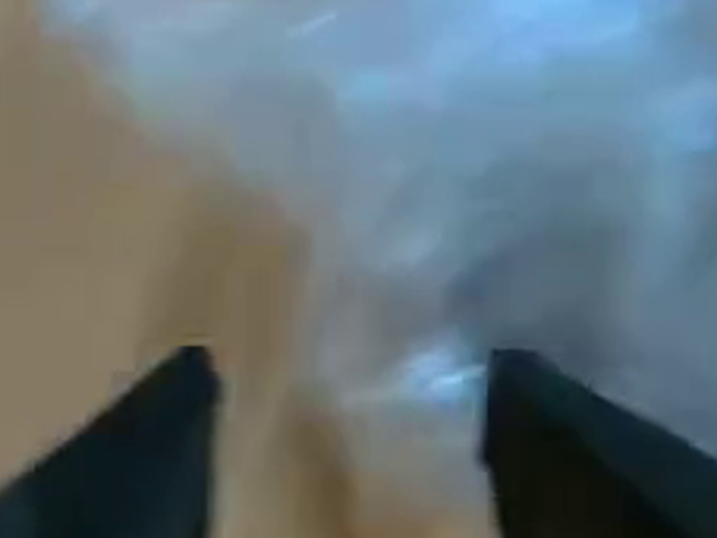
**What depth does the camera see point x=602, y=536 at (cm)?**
Looks like 8.0 cm.

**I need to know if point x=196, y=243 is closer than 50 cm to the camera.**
yes

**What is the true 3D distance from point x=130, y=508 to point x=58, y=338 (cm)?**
Best guess: 16.8 cm.

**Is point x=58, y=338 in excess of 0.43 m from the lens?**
no

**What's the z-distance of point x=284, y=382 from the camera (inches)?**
Somewhere near 9.0 in.

